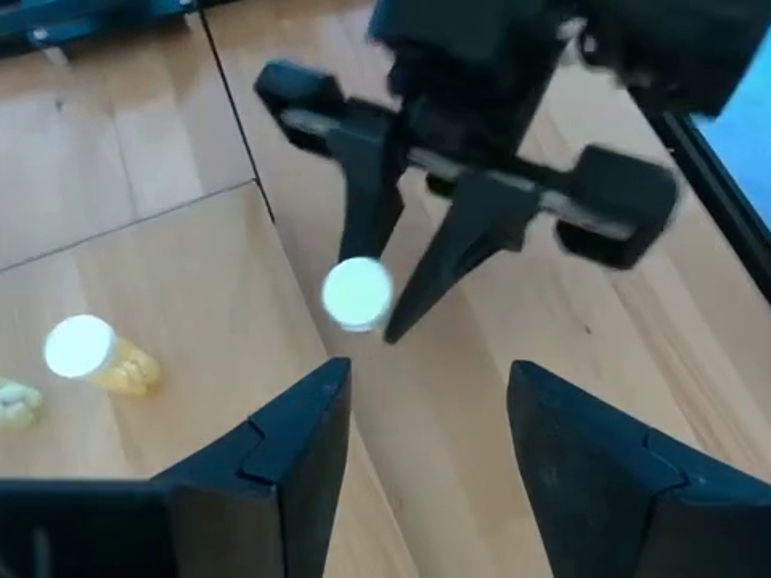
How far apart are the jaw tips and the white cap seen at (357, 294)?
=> About 9.3 cm.
